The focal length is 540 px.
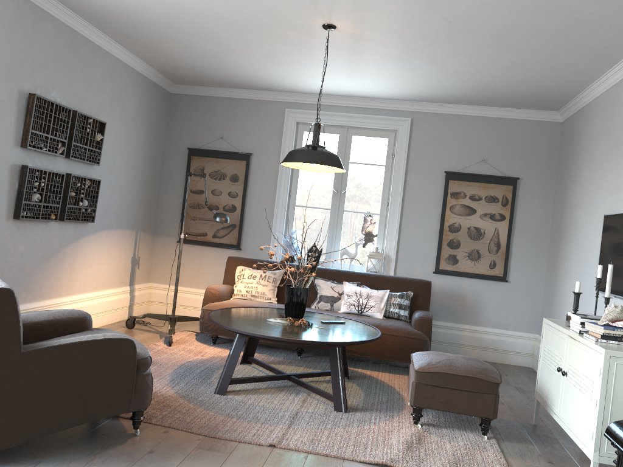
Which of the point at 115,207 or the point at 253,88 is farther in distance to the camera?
the point at 253,88

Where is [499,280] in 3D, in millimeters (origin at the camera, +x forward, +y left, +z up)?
(5818, -2024, -546)

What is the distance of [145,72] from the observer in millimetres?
5769

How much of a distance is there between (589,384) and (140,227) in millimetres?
4772

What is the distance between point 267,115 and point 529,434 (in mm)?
4296

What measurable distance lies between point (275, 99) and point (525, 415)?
419 cm

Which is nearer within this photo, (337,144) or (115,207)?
(115,207)

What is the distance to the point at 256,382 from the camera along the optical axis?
3861mm

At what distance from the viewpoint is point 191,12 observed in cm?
410

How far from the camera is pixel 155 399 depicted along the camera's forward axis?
3420 millimetres

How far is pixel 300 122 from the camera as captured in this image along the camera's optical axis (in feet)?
20.6

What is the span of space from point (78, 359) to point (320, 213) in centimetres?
393

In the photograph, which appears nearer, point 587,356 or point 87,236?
point 587,356

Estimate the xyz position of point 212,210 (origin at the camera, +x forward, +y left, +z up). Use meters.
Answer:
(4.95, 0.91, 0.18)

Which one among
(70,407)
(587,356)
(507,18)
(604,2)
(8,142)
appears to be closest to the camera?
(70,407)

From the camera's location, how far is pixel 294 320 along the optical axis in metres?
4.03

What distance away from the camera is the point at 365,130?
616 centimetres

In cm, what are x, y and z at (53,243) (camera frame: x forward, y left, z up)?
(458, 219, -11)

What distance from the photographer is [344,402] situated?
3.59m

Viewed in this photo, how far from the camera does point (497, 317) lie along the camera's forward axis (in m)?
5.85

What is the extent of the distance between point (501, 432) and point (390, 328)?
1.40m

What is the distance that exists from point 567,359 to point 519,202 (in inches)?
114

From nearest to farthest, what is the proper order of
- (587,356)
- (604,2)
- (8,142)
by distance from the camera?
(587,356), (604,2), (8,142)
